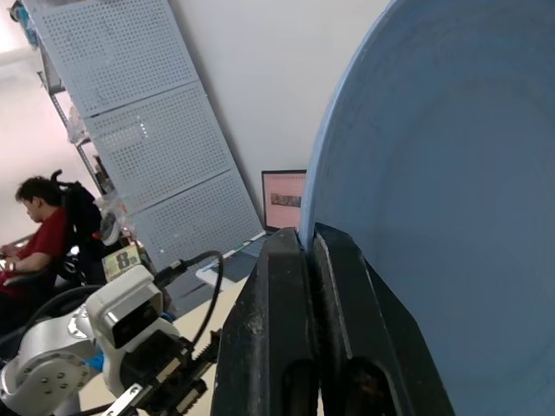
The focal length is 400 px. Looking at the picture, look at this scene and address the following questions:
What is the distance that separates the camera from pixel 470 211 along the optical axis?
137 millimetres

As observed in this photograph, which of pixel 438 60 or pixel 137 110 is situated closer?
pixel 438 60

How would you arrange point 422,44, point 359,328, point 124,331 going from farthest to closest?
point 124,331 > point 422,44 > point 359,328

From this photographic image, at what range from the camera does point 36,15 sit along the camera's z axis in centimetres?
105.6

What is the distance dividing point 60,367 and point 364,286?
0.330 meters

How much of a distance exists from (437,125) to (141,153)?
1221mm

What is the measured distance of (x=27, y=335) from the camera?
1.096 ft

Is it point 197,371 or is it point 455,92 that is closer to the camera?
point 455,92

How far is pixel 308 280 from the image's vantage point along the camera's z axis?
0.074 metres

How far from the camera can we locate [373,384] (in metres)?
0.062

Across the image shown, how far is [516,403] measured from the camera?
14.4 centimetres

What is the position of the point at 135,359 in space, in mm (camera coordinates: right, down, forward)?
(-99, 106, 277)

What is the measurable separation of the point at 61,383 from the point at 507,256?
13.32 inches

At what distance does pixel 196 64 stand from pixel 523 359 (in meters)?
1.319

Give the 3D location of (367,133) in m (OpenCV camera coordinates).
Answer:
(0.026, -0.021, 0.115)

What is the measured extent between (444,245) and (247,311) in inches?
3.43

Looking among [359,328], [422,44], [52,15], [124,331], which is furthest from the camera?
[52,15]

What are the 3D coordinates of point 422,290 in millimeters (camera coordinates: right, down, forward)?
(46, 26, 128)

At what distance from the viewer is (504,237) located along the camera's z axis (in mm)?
145

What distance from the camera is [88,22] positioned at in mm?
1115

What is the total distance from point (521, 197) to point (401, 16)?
8.3 cm

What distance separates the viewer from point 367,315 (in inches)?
2.65

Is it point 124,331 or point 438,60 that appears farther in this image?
point 124,331
